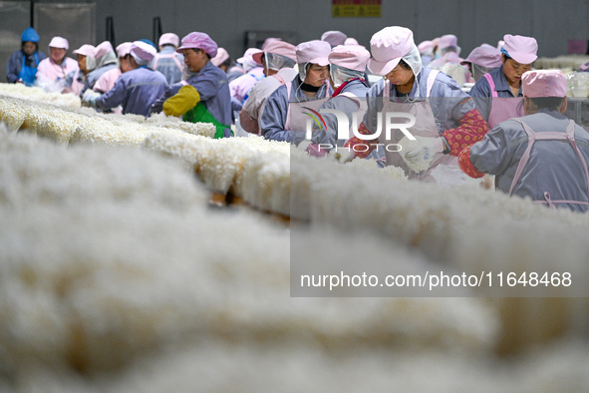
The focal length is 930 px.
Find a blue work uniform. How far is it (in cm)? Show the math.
Location: (438, 100)
Edges: (368, 101), (471, 100)
Apparent size = √((471 − 368)² + (101 − 100)²) = 103 px
True size ≈ 50.6 cm
Depth = focal length × true size / apparent size = 930 × 50.6 / 103 = 456.9 cm
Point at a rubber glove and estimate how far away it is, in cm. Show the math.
Location: (425, 150)
Edges: (407, 159), (441, 141)
Apparent size = √((441 − 407)² + (159 − 141)²) = 38 px
True size ≈ 15.8 cm
Depth = focal length × true size / apparent size = 930 × 15.8 / 38 = 386.7 cm
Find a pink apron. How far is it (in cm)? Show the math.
Location: (301, 115)
Edges: (291, 142), (326, 88)
Apparent size = √((326 − 291)² + (142 − 88)²) = 64 px
True size ≈ 30.3 cm
Depth = focal length × true size / apparent size = 930 × 30.3 / 64 = 440.3 cm
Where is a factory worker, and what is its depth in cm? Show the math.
Location: (420, 102)
Edges: (374, 34), (455, 168)
Apparent size = √((455 − 374)² + (168 − 34)²) = 157 px
True size ≈ 75.9 cm
Depth = focal length × true size / apparent size = 930 × 75.9 / 157 = 449.6 cm
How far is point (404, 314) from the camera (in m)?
2.28
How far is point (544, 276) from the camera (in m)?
2.40
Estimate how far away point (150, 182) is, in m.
2.51
